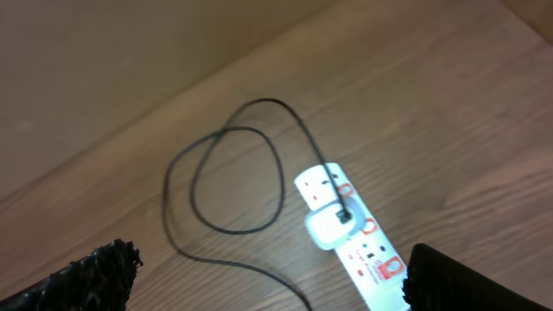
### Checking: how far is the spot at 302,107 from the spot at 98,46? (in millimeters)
304 millimeters

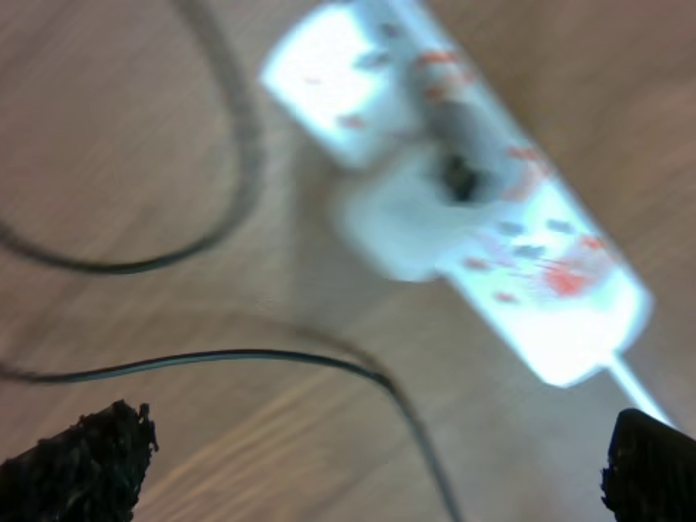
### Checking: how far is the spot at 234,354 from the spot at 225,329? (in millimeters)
15 millimeters

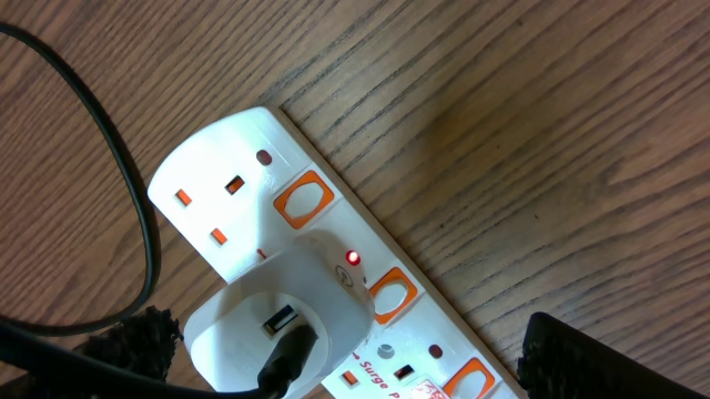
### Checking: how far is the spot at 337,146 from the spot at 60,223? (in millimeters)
160 millimeters

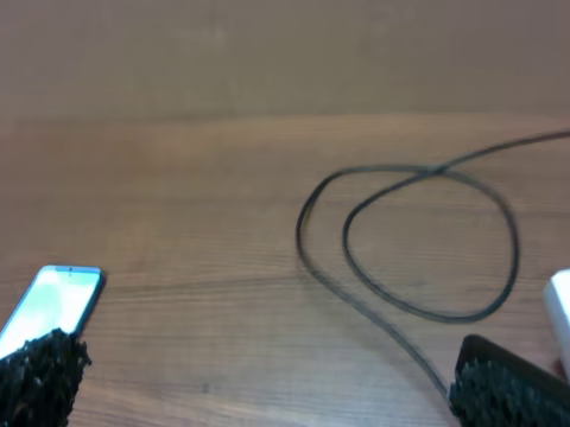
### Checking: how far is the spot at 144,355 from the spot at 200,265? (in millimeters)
96 millimeters

